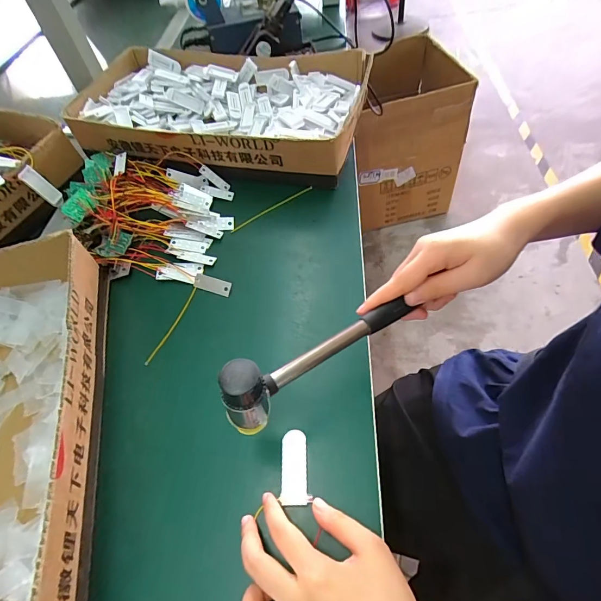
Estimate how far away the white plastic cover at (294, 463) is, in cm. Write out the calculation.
Edge pixels: (294, 429), (294, 506)
True size ≈ 6.4 cm
Size in pixels = 506 − 429 = 77 px
Focal length ≈ 380 px
Depth = focal length × true size ÷ size in pixels = 380 × 6.4 ÷ 77 = 31.6 cm
